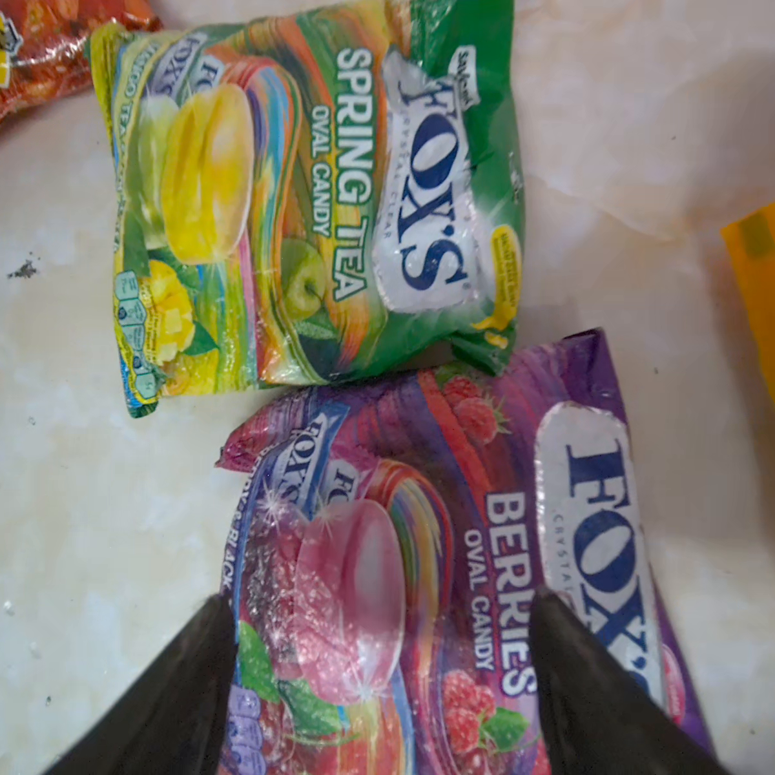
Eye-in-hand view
Q1. Moving the green packet at (321,214) only sideways to close the gap with the purple packet at (442,488), does it go left or right? Return JSON.
A1. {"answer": "right"}

Q2. If the arm must approach the purple packet at (442,488) from the side without crossing over the green packet at (321,214) in the image, should it come from the right or left? Return JSON.
A2. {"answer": "right"}

Q3. Cropping in from just one edge, from which edge, top or bottom, would the green packet at (321,214) survive longer than the purple packet at (442,488)? Return JSON.
A3. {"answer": "bottom"}

Q4. Cutting away the image from the top down, is the green packet at (321,214) gone before the purple packet at (442,488)? Return JSON.
A4. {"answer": "yes"}

